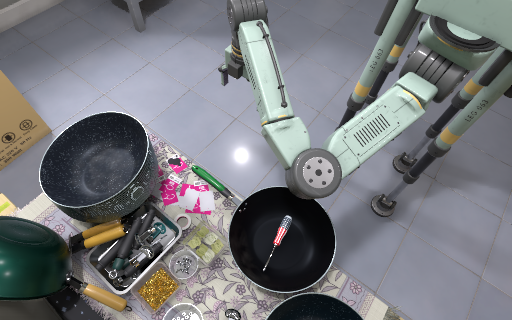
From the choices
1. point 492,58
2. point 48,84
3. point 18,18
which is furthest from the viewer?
point 18,18

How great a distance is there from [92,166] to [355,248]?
99.7 cm

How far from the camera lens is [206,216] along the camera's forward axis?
1035mm

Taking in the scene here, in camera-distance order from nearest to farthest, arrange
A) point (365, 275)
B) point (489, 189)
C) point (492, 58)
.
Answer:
1. point (492, 58)
2. point (365, 275)
3. point (489, 189)

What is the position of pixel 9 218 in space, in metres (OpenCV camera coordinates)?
(-0.653, 0.155, 0.828)

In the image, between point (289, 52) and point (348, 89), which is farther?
point (289, 52)

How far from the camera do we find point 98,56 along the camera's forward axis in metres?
1.707

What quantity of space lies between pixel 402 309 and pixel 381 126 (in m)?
0.845

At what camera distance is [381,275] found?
3.883 ft

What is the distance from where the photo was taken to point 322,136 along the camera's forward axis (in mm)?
1507

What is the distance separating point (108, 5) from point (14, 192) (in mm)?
1281

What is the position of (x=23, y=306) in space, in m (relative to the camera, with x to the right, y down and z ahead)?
(-0.665, 0.419, 0.894)

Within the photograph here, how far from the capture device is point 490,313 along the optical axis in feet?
3.723

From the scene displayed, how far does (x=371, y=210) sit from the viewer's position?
4.330 feet

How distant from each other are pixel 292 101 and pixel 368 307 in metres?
1.021

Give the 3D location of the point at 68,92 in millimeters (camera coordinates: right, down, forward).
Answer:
(-939, -338, 1565)

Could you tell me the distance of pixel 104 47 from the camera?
68.73 inches

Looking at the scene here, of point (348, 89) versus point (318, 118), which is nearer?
point (318, 118)

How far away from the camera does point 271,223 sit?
1031 millimetres

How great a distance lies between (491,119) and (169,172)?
1.632m

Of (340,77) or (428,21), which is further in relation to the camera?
(340,77)

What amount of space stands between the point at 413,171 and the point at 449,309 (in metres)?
0.536

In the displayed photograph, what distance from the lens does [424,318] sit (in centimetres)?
111.4
